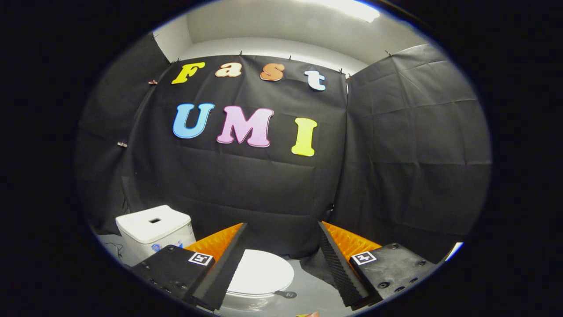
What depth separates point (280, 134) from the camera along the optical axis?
95.3 centimetres

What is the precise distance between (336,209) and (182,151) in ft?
3.902

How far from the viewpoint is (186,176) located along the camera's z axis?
795 mm

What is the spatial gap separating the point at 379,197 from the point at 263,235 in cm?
79.8

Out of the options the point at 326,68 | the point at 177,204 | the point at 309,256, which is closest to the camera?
the point at 177,204

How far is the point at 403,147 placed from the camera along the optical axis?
610 millimetres

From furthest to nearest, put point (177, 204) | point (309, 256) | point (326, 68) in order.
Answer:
point (326, 68)
point (309, 256)
point (177, 204)

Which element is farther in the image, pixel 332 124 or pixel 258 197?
pixel 332 124

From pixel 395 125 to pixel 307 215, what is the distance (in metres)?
0.908

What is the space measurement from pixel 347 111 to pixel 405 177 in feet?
2.541

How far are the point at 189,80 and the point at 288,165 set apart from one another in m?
1.222

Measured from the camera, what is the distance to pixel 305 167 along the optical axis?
0.967m

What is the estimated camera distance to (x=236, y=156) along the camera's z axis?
879 millimetres

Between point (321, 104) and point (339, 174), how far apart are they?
645mm

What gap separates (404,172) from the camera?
581 millimetres

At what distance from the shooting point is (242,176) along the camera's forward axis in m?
0.873

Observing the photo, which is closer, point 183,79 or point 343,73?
point 183,79

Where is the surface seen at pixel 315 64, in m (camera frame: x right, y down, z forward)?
(0.308, -1.162, 1.101)

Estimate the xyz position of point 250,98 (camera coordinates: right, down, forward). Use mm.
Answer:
(-253, -557, 939)

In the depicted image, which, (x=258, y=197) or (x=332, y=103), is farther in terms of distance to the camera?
(x=332, y=103)

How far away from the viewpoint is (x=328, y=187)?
1006mm

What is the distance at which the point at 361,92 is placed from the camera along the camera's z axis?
0.921m

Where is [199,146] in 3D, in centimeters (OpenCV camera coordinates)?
(-57.1, -13.6, 82.8)
